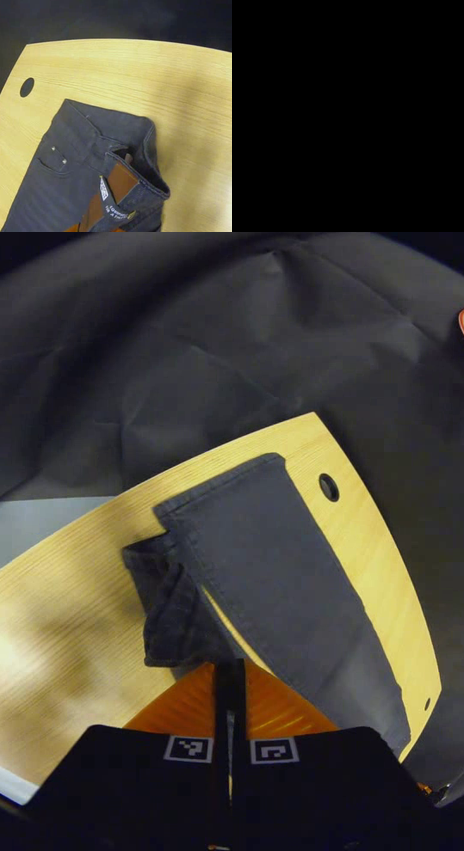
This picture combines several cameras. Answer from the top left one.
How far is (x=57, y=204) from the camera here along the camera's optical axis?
0.822 feet

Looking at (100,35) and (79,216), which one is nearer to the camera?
(79,216)

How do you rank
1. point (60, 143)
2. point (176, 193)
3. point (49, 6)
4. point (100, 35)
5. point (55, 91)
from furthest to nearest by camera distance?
point (100, 35)
point (49, 6)
point (55, 91)
point (60, 143)
point (176, 193)

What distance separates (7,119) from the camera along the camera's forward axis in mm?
431

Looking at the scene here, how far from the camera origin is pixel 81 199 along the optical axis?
23.5 cm

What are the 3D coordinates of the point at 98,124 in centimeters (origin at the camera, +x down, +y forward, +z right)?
(1.3, 27.2, -2.4)

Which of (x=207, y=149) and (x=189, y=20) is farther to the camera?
(x=189, y=20)

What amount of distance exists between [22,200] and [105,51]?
0.338 metres

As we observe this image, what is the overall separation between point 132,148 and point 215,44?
0.727m

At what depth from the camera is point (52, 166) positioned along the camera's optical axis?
0.286 m

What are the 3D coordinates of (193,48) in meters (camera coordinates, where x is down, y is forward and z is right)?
(-0.108, 0.242, 0.107)

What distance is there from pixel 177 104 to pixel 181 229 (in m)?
0.160

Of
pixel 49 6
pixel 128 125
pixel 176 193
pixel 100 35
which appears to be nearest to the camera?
pixel 176 193

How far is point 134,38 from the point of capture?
0.672 meters

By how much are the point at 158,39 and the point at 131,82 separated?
1.741 ft

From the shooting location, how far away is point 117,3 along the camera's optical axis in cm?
56.9

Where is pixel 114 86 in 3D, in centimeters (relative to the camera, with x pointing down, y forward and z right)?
(-5.0, 29.0, -0.2)

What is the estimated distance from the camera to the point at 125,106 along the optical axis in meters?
0.266

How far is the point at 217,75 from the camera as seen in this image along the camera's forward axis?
21.3cm

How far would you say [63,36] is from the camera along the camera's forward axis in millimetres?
588

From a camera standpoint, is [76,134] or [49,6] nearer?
[76,134]

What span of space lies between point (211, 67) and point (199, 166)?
13.7 centimetres

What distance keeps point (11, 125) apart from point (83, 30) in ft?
1.396
